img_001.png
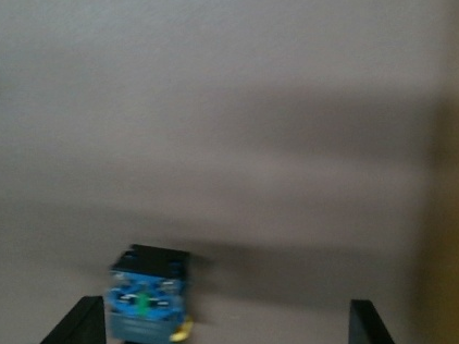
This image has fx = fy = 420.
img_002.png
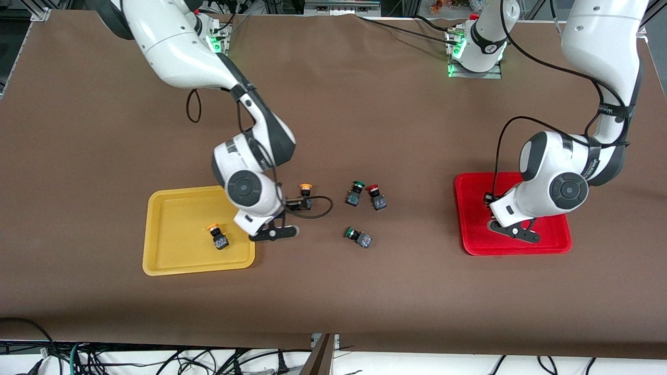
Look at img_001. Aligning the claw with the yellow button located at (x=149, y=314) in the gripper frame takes 4.1 centimetres left and 1.9 centimetres down.
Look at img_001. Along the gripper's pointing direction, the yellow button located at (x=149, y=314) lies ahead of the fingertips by 3.4 centimetres.
